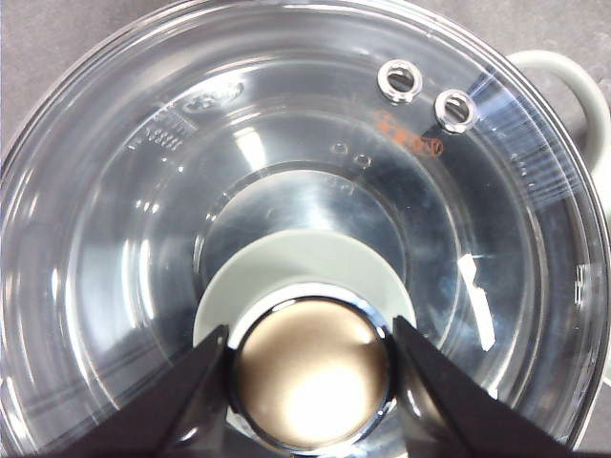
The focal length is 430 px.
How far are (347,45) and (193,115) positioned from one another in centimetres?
7.9

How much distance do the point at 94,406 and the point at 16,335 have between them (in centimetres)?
4.8

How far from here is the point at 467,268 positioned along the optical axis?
253 millimetres

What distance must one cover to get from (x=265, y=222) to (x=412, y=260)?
9.6 cm

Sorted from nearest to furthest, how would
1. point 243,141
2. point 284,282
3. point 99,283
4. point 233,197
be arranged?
point 284,282 → point 99,283 → point 243,141 → point 233,197

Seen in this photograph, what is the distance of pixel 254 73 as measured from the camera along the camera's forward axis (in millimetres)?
183

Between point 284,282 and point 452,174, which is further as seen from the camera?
point 452,174

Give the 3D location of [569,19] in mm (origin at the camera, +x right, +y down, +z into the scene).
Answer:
(179, -149, 310)

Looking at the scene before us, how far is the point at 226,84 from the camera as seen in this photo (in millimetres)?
186

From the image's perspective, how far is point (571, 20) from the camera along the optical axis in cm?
31.0

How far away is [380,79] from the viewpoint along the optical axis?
0.170 meters

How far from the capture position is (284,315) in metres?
0.112

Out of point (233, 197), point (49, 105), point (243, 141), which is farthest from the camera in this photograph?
point (233, 197)

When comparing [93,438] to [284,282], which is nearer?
[93,438]

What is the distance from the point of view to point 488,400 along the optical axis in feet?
0.269

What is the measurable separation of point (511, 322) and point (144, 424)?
0.602ft

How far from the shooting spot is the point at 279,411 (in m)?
0.112

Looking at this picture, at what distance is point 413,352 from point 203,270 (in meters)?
0.191

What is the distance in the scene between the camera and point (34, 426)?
0.545ft

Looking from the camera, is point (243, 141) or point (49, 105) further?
point (243, 141)

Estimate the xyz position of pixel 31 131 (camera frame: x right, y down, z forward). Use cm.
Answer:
(-10.0, -3.4, 15.2)

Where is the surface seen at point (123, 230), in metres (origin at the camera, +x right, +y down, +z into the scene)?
(-0.099, 0.001, 0.223)

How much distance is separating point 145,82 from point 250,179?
107mm
